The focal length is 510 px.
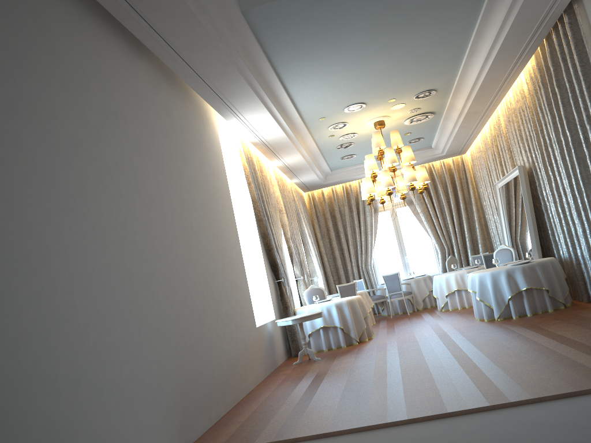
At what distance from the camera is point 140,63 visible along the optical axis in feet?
18.9

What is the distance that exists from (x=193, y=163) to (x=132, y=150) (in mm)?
1764

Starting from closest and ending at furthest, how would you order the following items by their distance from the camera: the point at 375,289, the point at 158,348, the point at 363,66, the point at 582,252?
the point at 158,348, the point at 363,66, the point at 582,252, the point at 375,289

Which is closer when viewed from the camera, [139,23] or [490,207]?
[139,23]

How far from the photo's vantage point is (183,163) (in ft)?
21.0

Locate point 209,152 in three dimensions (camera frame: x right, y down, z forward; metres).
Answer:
(-1.28, -1.02, 7.60)

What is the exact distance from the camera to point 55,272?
3441mm

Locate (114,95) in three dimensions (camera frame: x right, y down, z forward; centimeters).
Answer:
(-174, -121, 493)

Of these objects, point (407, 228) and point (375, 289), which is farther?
point (407, 228)

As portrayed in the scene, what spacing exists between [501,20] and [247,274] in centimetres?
579

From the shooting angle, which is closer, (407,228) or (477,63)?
(477,63)

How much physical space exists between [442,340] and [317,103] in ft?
14.7

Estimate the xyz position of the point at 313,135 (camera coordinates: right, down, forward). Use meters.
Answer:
(0.39, -1.83, 10.94)

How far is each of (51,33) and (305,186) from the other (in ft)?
36.5

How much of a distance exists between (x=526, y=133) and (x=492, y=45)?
106 inches

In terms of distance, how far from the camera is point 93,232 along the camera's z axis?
401 centimetres

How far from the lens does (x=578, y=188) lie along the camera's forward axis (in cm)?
780

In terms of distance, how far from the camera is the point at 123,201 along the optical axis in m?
4.62

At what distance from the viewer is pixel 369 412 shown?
4.63 metres

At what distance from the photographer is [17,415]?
111 inches

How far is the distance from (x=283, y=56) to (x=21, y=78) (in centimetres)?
401

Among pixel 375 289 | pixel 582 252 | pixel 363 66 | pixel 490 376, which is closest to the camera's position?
pixel 490 376

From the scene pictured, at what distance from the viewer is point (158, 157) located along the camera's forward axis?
5.65m
